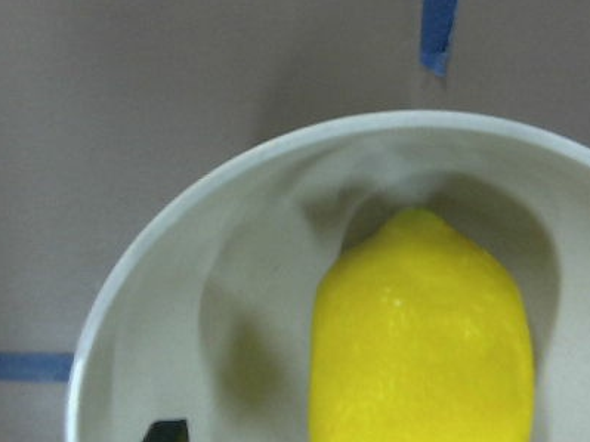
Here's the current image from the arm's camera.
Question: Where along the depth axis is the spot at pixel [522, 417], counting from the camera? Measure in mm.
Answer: Around 166 mm

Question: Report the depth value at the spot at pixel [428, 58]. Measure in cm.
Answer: Around 20 cm

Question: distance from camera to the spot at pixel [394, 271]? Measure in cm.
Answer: Around 16 cm

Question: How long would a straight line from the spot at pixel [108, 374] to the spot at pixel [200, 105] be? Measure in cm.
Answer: Around 8 cm

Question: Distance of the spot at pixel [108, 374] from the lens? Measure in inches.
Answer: Around 6 in

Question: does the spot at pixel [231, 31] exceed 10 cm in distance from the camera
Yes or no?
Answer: Yes

